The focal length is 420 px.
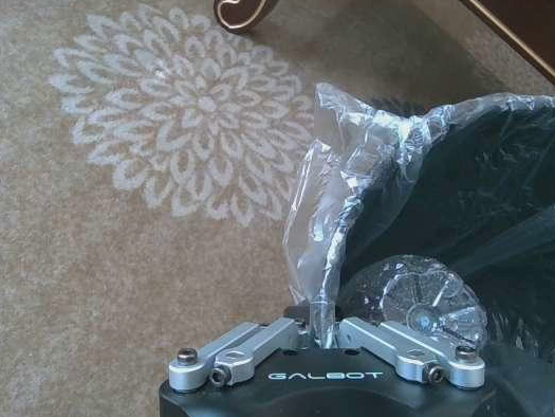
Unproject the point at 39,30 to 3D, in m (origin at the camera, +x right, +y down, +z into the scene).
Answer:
(-0.354, -0.266, 0.634)

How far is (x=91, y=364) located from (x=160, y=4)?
62.3 centimetres

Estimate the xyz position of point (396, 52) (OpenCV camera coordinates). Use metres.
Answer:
(0.306, -0.398, 1.059)

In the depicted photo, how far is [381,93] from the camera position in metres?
0.945

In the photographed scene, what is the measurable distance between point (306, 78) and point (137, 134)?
38.2cm

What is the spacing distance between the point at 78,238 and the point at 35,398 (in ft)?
0.599

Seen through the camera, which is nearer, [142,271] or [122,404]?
[122,404]

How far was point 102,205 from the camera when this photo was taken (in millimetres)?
553

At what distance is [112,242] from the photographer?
537mm

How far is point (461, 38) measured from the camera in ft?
4.155

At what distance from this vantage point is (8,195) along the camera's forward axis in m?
0.510

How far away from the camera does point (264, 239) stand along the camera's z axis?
0.635m

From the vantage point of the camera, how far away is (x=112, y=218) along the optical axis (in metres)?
0.551

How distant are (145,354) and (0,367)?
143 millimetres

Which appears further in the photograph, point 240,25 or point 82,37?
point 240,25

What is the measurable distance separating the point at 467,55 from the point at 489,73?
0.089 metres

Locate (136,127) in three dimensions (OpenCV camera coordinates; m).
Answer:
(-0.209, -0.120, 0.630)

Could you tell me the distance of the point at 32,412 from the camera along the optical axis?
0.424 metres

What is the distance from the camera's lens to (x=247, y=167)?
684 mm

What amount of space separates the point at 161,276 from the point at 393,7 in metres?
1.015

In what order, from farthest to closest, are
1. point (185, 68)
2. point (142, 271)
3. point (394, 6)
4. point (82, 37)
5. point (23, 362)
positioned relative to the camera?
point (394, 6) → point (185, 68) → point (82, 37) → point (142, 271) → point (23, 362)

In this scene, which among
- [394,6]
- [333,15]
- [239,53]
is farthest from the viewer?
[394,6]

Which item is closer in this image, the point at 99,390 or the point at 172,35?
the point at 99,390
